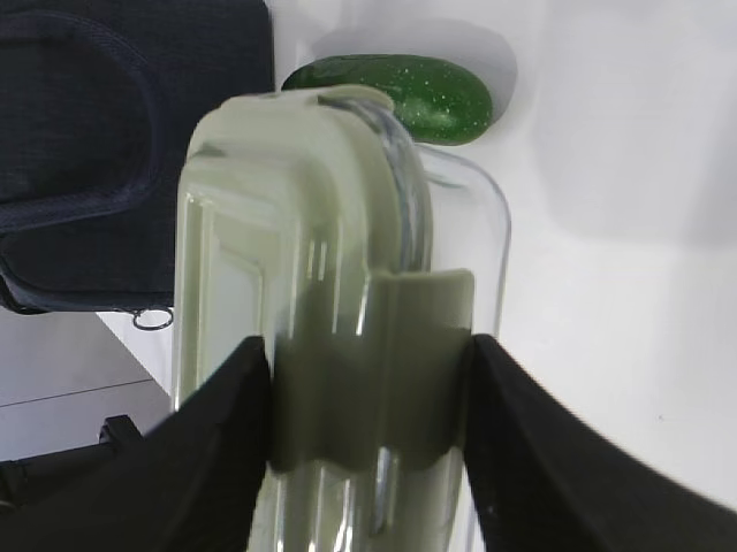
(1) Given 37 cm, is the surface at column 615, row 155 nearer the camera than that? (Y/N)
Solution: Y.
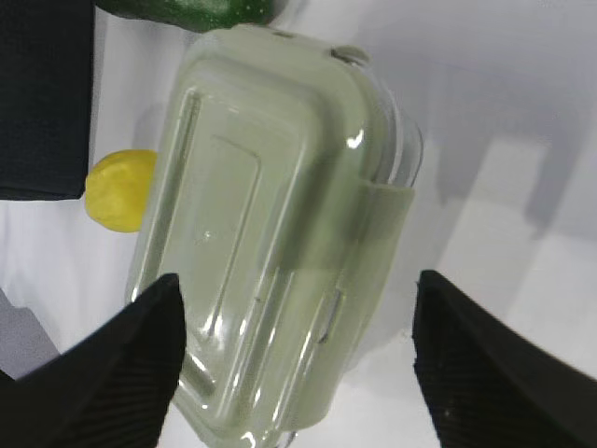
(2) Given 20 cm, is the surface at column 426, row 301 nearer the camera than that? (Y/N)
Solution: Y.
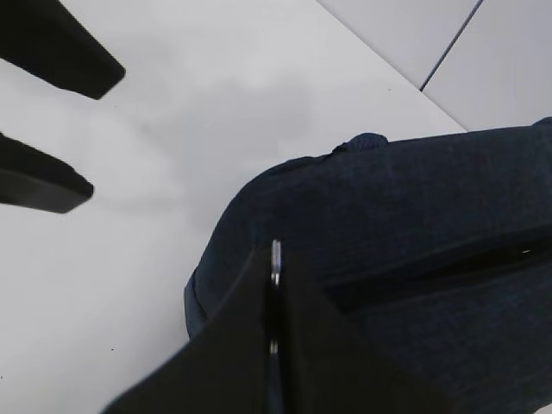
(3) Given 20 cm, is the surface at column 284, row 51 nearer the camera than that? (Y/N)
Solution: N.
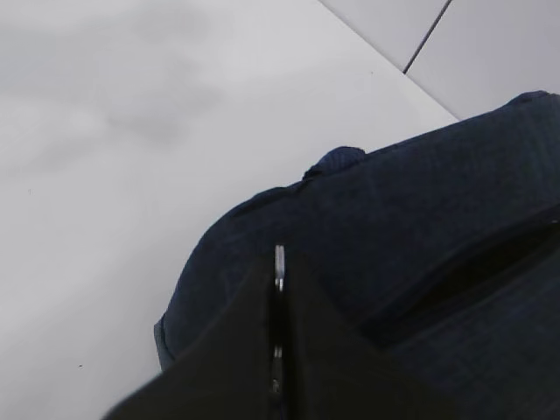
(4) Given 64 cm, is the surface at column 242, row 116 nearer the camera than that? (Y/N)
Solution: Y.
